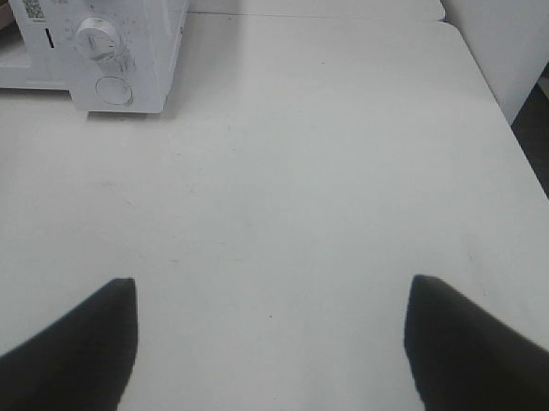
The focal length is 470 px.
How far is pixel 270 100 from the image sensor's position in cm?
55.3

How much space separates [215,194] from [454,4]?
0.489 m

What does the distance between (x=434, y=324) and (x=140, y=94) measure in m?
0.442

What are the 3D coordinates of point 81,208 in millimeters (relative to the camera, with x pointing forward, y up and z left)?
(441, -2, 182)

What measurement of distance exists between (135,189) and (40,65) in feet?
0.506

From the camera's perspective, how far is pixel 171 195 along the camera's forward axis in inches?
17.91

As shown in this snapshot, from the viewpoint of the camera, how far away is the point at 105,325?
0.321ft

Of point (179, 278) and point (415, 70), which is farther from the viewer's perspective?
point (415, 70)

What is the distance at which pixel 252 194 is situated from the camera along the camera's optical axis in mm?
459

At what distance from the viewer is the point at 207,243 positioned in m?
0.421

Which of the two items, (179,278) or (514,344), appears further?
(179,278)

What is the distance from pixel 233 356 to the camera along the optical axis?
14.13 inches

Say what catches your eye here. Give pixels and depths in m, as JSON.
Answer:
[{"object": "microwave", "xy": [114, 48], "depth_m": 0.426}]

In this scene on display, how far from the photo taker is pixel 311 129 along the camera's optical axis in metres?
0.523

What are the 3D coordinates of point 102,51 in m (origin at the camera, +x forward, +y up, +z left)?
(0.427, 0.142, 0.158)

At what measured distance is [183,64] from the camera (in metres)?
0.591

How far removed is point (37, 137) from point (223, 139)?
0.643 ft

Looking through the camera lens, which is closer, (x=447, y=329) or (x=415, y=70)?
(x=447, y=329)
